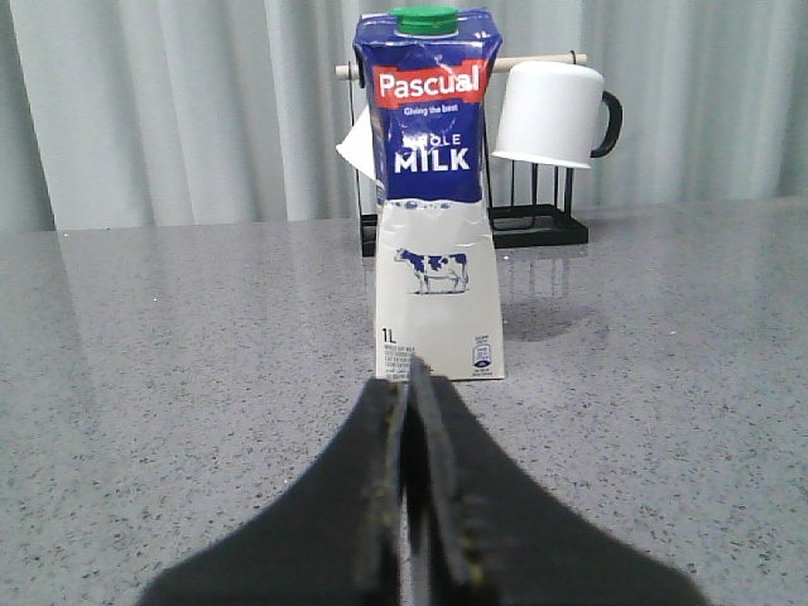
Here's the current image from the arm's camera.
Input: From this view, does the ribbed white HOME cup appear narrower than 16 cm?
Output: Yes.
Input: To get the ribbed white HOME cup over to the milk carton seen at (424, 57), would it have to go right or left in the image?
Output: Left.
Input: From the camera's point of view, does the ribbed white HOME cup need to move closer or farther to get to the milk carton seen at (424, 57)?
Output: Closer.
